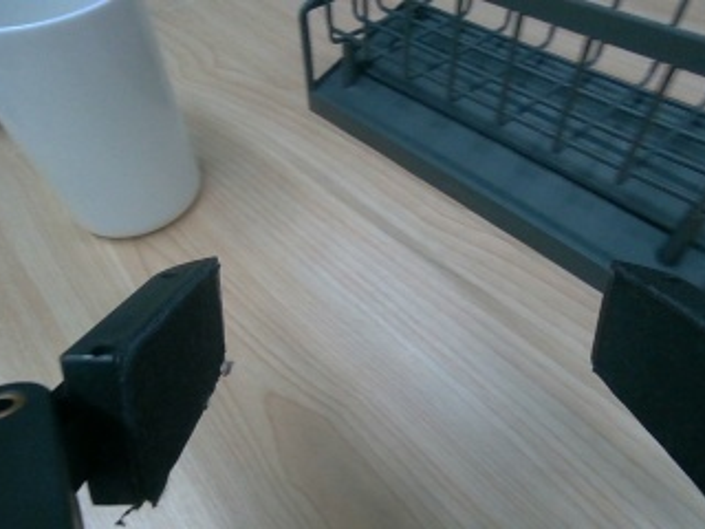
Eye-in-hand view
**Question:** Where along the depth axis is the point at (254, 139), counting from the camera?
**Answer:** 28.1 centimeters

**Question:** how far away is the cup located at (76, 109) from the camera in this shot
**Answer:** 17.8 centimeters

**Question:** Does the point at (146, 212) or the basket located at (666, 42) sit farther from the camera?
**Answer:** the point at (146, 212)

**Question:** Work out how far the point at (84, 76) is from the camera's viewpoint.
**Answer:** 17.2 centimeters

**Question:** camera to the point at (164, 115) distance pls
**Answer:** 20.6 centimeters

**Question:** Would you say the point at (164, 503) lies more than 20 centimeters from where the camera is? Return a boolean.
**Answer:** false

